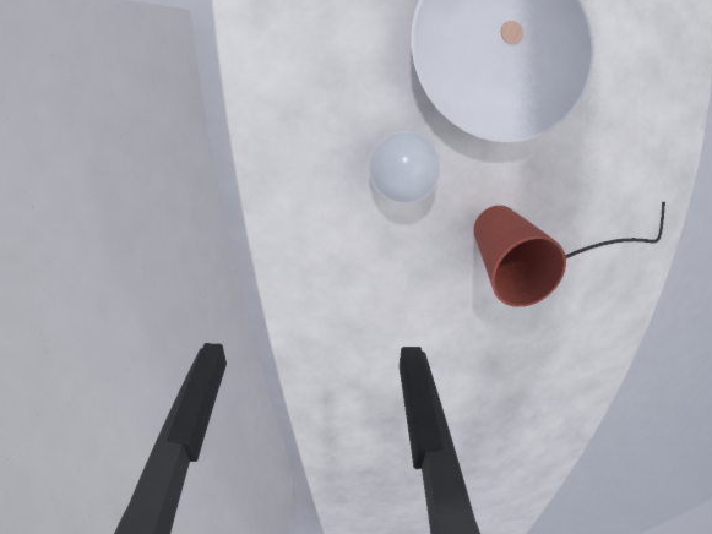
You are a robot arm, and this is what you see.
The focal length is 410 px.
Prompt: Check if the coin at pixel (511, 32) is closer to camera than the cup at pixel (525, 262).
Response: yes

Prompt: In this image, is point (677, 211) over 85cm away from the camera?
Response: no

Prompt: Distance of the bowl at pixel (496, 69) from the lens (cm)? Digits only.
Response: 34.1

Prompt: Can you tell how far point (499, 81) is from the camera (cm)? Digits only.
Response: 34.8

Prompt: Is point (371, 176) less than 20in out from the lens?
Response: yes

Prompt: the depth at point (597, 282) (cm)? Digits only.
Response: 48.4

